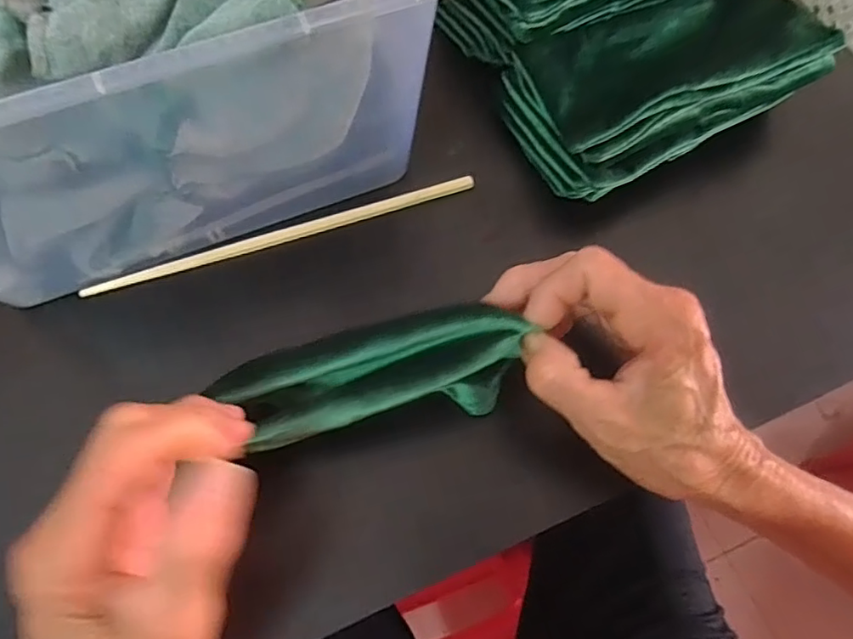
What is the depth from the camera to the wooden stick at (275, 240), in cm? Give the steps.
Edge pixels: (79, 295), (474, 180)
Real size across the line of sight ≈ 24.7 cm
Size in the image = √((474 − 79)² + (295 − 180)²) = 411 px
Focal length ≈ 560 px
Depth = focal length × real size ÷ size in the image = 560 × 24.7 ÷ 411 = 33.7 cm
